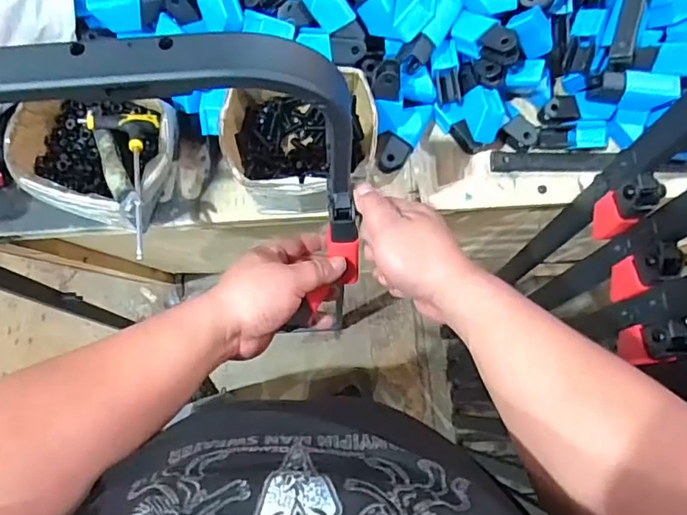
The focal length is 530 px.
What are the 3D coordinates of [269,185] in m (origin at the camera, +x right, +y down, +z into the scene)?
(-0.075, -0.073, 0.536)

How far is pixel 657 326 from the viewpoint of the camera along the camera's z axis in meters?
0.468

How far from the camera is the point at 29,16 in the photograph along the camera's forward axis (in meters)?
0.510

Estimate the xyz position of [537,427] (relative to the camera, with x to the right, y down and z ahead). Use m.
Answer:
(0.122, 0.108, 0.347)

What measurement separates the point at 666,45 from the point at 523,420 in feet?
1.634

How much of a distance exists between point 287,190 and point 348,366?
2.822ft

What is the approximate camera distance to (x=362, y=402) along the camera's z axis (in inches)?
50.93

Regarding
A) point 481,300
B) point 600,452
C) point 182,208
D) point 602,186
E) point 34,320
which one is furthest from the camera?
point 34,320

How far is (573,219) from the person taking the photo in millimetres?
613

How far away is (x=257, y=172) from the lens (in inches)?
23.86

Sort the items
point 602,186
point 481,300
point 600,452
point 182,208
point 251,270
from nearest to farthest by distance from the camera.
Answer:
point 600,452
point 481,300
point 251,270
point 602,186
point 182,208

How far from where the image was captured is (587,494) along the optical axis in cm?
31.6

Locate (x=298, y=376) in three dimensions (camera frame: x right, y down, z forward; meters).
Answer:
(-0.112, 0.292, 1.303)

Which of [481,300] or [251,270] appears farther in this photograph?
[251,270]

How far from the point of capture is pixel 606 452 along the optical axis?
311 millimetres

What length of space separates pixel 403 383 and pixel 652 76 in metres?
0.900

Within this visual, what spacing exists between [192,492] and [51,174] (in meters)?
0.462

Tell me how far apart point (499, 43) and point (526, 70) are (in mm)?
64

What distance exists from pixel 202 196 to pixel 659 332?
0.471 meters

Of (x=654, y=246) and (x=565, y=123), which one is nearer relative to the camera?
(x=654, y=246)

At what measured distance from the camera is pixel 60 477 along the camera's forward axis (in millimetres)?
282

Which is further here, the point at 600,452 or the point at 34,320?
the point at 34,320

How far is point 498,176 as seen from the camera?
625 millimetres
